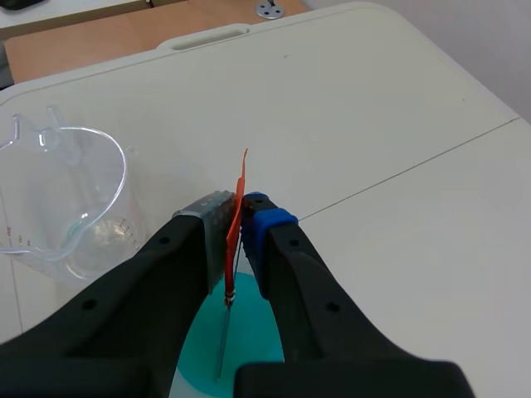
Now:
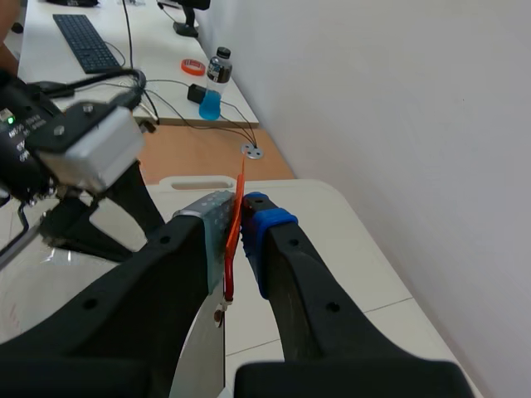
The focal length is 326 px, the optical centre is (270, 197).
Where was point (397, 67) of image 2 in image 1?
out of view
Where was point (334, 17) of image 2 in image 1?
out of view
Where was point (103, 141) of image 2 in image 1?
out of view
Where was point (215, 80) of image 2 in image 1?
out of view
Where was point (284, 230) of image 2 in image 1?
on the gripper
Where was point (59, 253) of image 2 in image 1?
[56, 151]
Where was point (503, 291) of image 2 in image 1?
out of view
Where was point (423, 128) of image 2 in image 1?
out of view
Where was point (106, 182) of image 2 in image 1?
out of view
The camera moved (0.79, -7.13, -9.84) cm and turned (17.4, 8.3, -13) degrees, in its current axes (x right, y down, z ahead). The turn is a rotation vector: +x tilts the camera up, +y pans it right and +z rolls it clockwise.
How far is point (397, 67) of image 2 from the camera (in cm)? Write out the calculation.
Same point in image 1: out of view, so can't triangulate
Estimated depth ~ 66.2 cm
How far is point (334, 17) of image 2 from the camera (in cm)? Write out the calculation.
Same point in image 1: out of view, so can't triangulate
Estimated depth ~ 80.6 cm
